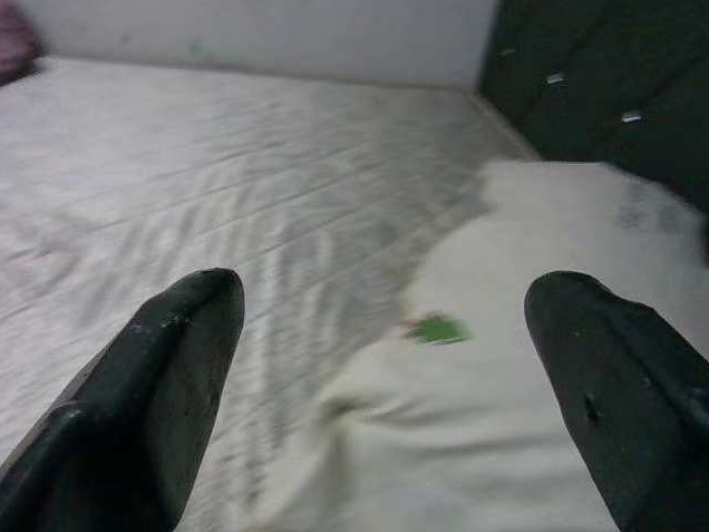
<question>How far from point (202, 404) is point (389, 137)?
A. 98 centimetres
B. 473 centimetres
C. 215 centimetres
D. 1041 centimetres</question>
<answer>A</answer>
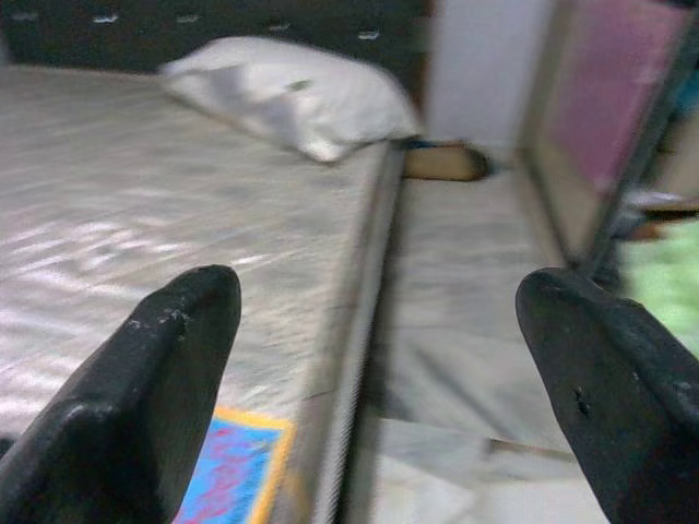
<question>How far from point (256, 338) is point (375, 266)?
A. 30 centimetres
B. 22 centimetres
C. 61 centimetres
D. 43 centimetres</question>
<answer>A</answer>
